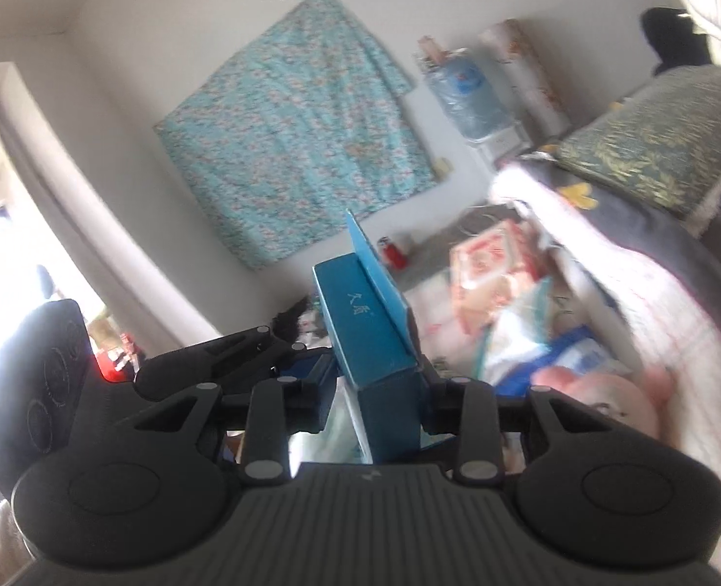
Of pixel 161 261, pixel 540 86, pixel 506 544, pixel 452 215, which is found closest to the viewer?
pixel 506 544

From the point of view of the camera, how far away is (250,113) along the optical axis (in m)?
1.73

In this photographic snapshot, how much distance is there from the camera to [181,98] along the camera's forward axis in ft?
5.57

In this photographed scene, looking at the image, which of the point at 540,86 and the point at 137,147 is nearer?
the point at 540,86

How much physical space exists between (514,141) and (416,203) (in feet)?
2.11

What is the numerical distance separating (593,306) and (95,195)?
6.398ft

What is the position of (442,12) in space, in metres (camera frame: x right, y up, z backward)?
(0.394, 1.377, -1.362)

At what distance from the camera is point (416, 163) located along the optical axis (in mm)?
1790

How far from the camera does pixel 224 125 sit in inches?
69.45

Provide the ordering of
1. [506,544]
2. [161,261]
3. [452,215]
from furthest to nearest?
[452,215] → [161,261] → [506,544]

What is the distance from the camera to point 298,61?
1.58 metres

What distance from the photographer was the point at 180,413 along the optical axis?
7.5cm

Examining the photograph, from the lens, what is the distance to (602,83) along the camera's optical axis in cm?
139.1

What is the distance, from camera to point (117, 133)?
1.63m

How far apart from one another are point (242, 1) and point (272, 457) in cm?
217.5

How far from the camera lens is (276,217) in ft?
6.53

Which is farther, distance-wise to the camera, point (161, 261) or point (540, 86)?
point (161, 261)

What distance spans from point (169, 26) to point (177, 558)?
7.863ft

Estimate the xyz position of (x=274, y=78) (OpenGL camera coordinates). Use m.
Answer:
(-0.461, 1.114, -1.630)

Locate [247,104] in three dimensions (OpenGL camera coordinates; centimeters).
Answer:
(-61.7, 100.7, -170.2)

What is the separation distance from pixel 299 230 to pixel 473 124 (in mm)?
1098

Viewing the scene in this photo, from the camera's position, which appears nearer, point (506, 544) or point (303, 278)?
point (506, 544)

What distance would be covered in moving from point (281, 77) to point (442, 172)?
996 mm
